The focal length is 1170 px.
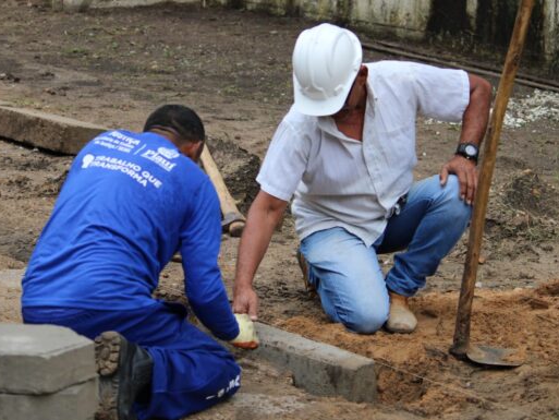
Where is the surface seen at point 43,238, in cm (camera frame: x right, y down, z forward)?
(-85, 10, 421)

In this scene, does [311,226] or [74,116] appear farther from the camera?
[74,116]

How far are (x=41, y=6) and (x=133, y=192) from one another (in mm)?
11728

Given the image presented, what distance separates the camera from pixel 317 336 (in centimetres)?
526

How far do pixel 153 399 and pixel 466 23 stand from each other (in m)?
9.11

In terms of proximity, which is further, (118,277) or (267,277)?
(267,277)

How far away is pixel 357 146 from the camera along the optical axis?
527cm

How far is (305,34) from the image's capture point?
16.8 ft

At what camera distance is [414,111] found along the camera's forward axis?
5.40 metres

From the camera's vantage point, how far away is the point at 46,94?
10.4m

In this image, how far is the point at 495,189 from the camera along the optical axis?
7301 mm

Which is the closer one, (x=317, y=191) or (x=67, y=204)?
(x=67, y=204)

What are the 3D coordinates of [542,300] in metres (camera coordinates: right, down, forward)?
(1.28, 0.44, 5.68)

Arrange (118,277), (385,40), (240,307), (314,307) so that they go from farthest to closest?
(385,40)
(314,307)
(240,307)
(118,277)

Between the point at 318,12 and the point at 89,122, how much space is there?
555 centimetres

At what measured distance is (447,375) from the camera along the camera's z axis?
4.92 metres

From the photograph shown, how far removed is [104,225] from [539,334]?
223cm

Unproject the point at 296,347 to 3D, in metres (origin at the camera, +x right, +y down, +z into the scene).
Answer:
(0.07, 0.57, 4.82)

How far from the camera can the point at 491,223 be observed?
22.8ft

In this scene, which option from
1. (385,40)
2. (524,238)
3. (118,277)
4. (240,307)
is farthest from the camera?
(385,40)

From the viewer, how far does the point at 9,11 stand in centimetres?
1503

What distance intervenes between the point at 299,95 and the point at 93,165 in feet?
4.00

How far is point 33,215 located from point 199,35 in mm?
6926
